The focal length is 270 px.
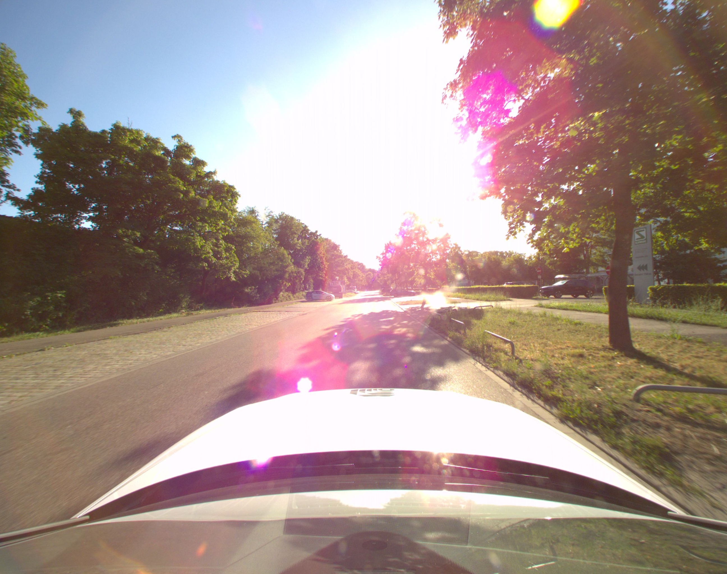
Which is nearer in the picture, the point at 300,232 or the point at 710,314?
the point at 710,314

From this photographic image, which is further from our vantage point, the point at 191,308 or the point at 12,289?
the point at 191,308

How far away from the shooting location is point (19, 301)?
10.6m

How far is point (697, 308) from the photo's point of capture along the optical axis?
948 cm

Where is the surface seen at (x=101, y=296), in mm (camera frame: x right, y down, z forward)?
(-14403, 613, 14652)

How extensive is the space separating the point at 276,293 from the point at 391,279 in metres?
42.8

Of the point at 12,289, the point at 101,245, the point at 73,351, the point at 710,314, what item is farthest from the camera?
the point at 101,245

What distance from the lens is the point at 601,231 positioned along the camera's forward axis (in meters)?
16.8

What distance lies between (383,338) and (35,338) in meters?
12.8

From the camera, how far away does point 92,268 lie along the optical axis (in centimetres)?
1266

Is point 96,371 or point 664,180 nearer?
point 664,180

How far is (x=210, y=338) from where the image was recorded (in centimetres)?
983

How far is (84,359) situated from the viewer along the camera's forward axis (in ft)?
22.4

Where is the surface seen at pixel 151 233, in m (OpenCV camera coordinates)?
(-13.71, -3.24, 17.14)

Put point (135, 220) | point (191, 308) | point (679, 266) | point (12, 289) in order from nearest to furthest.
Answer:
point (12, 289) < point (135, 220) < point (191, 308) < point (679, 266)

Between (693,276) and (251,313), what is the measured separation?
38.8 metres

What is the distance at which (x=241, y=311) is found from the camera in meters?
21.5

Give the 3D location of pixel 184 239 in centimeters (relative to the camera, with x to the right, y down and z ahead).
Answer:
(-1117, -273, 1648)

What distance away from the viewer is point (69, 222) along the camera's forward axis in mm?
15602

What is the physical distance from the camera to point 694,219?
13.3 metres

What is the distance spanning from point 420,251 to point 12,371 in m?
23.0

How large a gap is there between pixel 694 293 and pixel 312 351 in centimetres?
1615

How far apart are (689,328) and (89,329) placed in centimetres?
2157
